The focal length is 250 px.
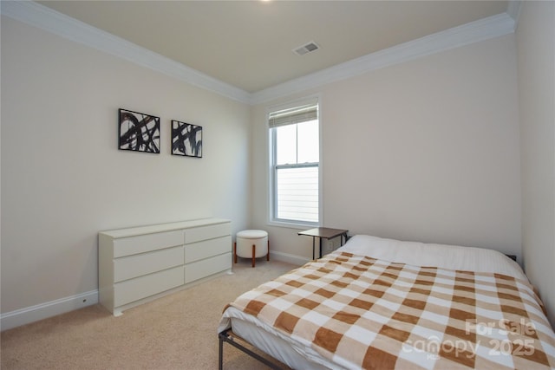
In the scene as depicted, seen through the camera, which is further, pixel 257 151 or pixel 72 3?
pixel 257 151

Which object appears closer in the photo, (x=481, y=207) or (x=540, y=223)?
(x=540, y=223)

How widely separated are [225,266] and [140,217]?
3.96 feet

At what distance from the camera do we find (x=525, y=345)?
1.05 m

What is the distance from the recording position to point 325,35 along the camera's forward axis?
8.45 feet

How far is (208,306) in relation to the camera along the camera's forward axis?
2.46 m

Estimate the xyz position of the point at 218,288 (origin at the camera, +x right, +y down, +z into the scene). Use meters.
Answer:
(-0.67, 1.19, 2.88)

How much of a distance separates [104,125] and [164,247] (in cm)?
140

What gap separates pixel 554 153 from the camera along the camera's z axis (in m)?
1.30

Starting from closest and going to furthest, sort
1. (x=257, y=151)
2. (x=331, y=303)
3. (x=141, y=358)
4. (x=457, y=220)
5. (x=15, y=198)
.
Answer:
(x=331, y=303) < (x=141, y=358) < (x=15, y=198) < (x=457, y=220) < (x=257, y=151)

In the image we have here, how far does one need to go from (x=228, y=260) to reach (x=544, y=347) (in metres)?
2.91

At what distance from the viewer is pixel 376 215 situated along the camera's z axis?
2.99 metres

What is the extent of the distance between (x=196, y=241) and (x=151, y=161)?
1082 millimetres

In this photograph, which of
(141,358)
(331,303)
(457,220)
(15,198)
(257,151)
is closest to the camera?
(331,303)

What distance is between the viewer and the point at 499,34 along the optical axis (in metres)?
2.32

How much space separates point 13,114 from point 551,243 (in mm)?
3845

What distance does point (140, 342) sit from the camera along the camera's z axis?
1871mm

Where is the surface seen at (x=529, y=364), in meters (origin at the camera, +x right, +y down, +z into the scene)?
(0.94, 0.67, 0.94)

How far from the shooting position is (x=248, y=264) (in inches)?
146

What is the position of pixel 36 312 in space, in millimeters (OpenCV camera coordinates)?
(-2072, 1098, 2156)

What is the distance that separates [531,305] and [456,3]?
232 cm

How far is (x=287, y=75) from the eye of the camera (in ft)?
11.5

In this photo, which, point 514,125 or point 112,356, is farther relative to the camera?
point 514,125
